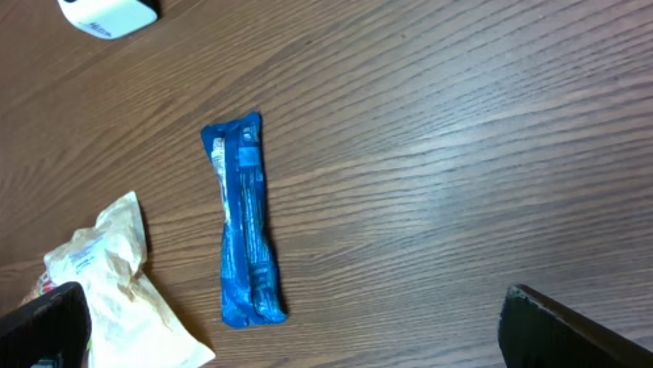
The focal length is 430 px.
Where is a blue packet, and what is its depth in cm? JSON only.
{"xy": [250, 299], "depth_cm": 39.5}
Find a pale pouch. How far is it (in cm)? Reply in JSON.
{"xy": [145, 351], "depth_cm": 43.4}
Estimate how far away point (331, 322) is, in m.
0.380
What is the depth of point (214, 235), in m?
0.437
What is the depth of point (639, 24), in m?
0.281
